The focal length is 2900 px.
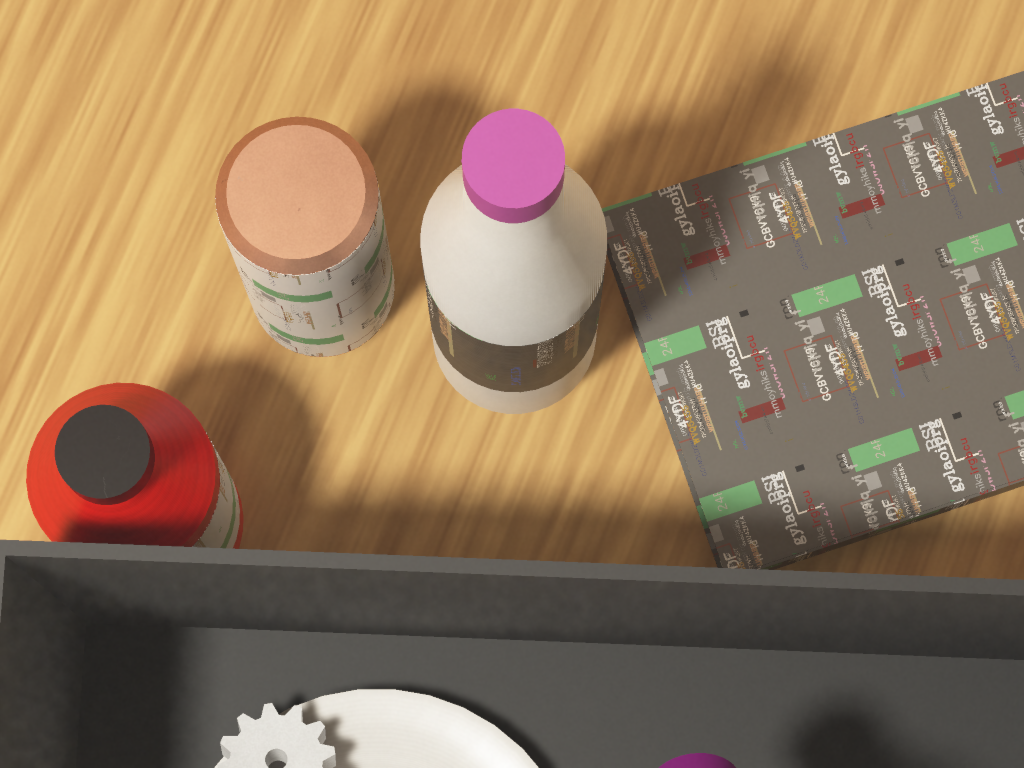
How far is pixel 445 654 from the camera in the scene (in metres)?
1.037

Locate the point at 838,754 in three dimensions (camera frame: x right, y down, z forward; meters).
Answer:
(0.116, 0.132, 1.030)

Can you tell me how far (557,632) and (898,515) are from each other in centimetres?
13.0

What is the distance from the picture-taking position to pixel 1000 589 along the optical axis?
87.3cm

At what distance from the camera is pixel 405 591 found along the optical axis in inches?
36.25

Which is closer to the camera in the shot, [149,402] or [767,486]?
[149,402]

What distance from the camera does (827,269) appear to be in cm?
105.0

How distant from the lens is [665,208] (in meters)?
1.055

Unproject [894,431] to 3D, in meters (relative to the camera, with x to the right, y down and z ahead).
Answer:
(0.137, 0.017, 1.038)

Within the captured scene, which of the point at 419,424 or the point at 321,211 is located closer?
the point at 321,211

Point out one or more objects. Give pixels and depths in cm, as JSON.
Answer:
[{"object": "can", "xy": [307, 234], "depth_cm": 93.3}]

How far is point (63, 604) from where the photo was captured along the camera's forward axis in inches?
38.91

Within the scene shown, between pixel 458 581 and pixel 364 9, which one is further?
pixel 364 9

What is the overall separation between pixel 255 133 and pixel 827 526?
9.93 inches

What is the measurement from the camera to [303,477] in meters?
1.053

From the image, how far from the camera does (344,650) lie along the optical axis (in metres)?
1.037

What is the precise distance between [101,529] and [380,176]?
0.207 m

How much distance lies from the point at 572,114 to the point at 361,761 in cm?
25.3
